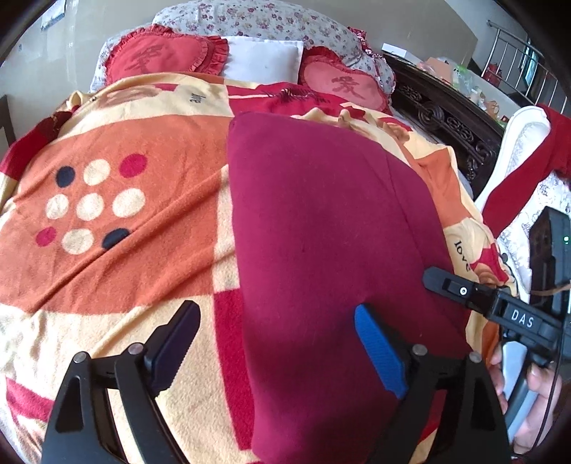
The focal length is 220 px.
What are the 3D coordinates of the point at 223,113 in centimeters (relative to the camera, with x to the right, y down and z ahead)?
(-7.0, -17.4, 24.8)

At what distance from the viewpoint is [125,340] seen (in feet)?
0.395

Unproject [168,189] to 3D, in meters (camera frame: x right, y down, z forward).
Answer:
(-0.100, -0.051, 0.183)

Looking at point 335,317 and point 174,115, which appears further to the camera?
point 174,115

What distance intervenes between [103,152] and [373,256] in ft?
0.915

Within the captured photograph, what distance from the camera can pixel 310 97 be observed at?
0.339 metres

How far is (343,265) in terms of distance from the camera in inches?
4.94

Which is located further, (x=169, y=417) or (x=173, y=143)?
(x=173, y=143)

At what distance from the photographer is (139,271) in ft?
0.494

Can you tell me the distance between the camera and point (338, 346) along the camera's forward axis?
10.7 centimetres

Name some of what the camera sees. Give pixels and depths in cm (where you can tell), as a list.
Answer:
- patterned blanket (118, 271): 14.5 cm
- floral quilt (268, 21)
- white pillow (264, 60): 50.7 cm
- folded maroon garment (321, 228): 13.1 cm

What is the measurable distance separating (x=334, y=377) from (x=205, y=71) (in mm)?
709

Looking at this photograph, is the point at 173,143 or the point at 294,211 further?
the point at 173,143

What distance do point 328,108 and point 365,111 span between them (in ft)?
0.483

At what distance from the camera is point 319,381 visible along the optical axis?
98 mm

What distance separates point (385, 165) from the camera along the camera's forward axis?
0.543 feet

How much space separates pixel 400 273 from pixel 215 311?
136 mm

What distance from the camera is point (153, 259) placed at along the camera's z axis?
158mm
